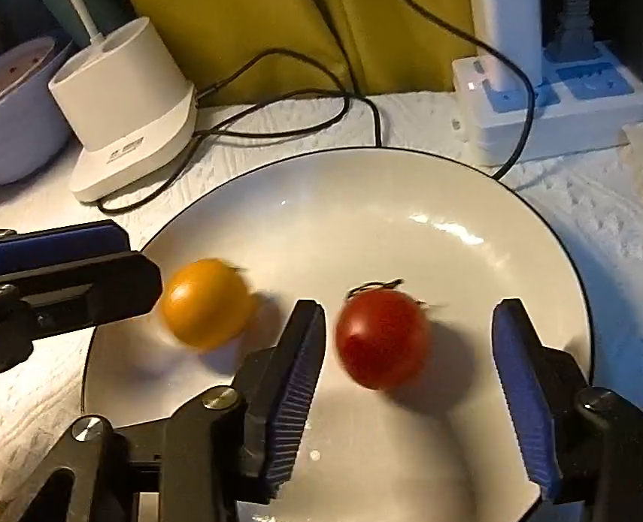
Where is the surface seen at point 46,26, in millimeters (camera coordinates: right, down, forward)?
(-281, -206, 351)

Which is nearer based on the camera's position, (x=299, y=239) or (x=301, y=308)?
(x=301, y=308)

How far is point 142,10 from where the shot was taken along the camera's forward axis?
279 millimetres

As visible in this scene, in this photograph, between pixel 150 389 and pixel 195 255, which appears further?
pixel 195 255

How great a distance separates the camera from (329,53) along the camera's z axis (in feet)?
0.92

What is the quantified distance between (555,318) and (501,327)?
0.113 ft

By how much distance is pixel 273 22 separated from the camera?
0.27 m

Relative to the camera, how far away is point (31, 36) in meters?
0.36

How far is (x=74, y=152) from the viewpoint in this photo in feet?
1.12

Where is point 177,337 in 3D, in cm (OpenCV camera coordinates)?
(-5.4, 3.0, 16.8)

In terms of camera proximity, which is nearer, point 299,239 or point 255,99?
point 299,239

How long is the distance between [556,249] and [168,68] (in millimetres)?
269

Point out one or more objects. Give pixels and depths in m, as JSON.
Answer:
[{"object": "red tomato", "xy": [383, 339], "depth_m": 0.138}, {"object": "white plate", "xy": [513, 239], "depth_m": 0.153}]

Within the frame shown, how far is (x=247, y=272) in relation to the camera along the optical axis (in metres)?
0.20

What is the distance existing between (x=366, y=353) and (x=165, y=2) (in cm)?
26.5

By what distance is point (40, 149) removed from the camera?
31.5 cm

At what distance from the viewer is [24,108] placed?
0.28m

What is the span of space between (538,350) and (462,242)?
0.271 ft
